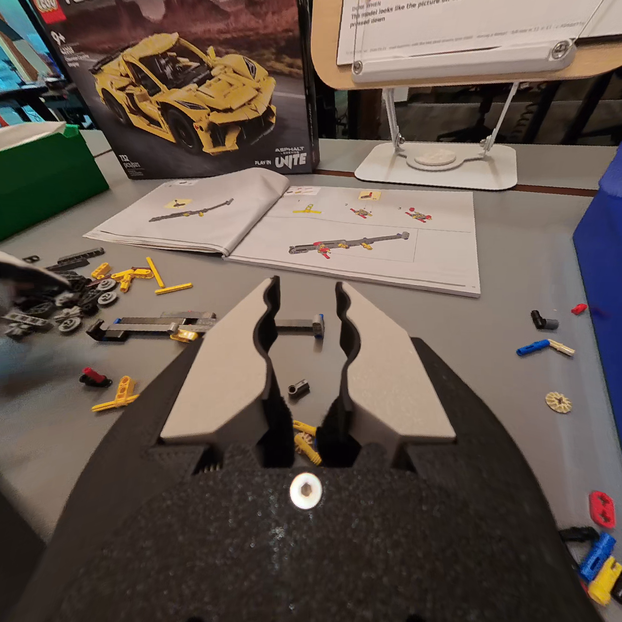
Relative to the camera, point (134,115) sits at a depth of 43.8 centimeters.
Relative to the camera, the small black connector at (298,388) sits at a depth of 18.5 centimeters.
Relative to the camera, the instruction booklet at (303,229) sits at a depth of 32.9 centimeters.
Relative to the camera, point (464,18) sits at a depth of 26.1 centimeters.
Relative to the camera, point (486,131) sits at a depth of 179.8 centimeters.
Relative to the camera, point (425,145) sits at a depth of 46.3 centimeters.
